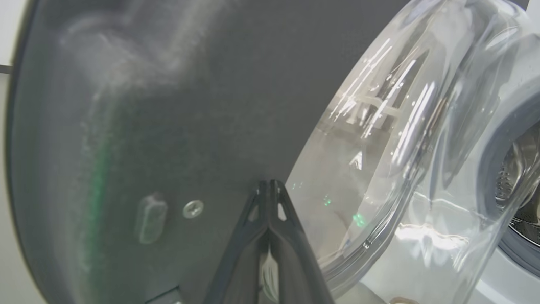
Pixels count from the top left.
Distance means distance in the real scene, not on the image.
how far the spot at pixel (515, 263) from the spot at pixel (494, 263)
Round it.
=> About 3 cm.
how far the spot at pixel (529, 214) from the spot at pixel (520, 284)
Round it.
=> About 30 cm.
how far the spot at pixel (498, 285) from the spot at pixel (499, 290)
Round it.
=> About 1 cm.
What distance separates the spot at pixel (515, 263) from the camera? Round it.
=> About 37 cm.
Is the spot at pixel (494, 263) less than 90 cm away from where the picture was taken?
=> Yes.
